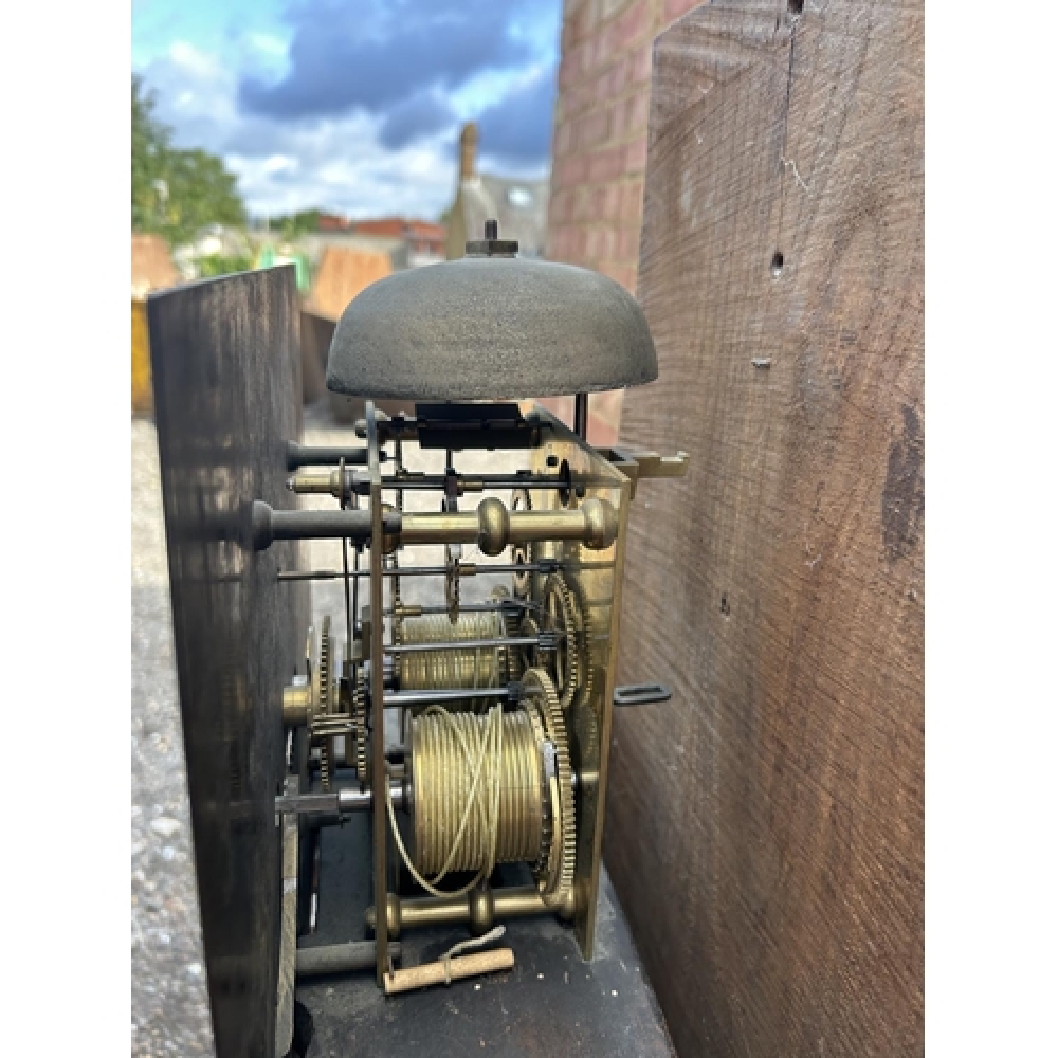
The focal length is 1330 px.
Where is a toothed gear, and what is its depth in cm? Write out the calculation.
Position in the image: (559, 794)
Edge pixels: (542, 669), (561, 904)
Span in the image = √((561 − 542)² + (904 − 669)²) = 236 px
Real span ≈ 7.1 cm
Distance = focal length × real span ÷ span in the image = 1330 × 7.1 ÷ 236 = 40.0 cm
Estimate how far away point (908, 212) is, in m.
0.340
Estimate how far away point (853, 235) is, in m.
0.359
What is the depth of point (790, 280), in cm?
38.7
